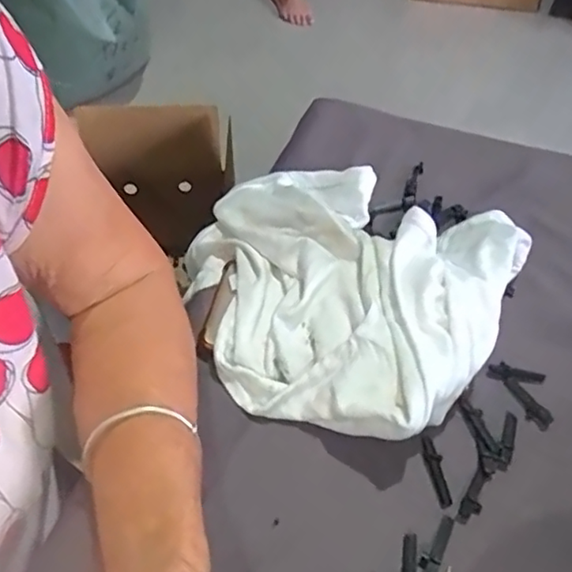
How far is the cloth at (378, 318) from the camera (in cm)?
39.4
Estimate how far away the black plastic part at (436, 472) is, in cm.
32.7
